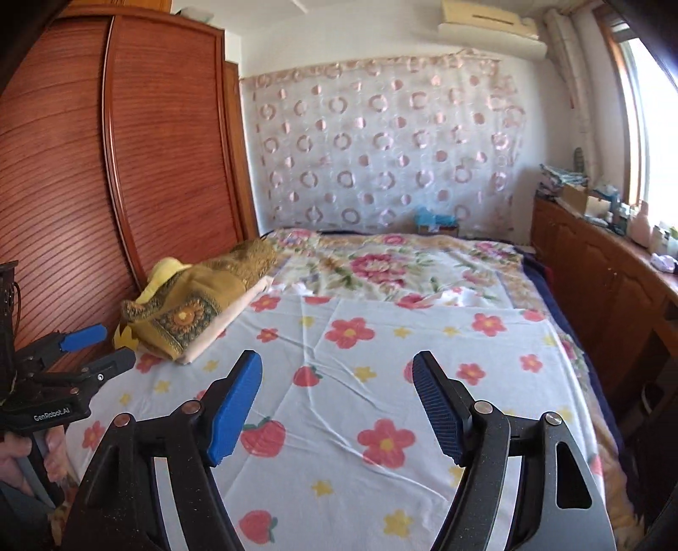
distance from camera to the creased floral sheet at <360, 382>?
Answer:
~0.289 meters
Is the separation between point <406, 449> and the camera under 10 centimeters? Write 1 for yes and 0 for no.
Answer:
0
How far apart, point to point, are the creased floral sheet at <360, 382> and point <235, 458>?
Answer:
~0.165 meters
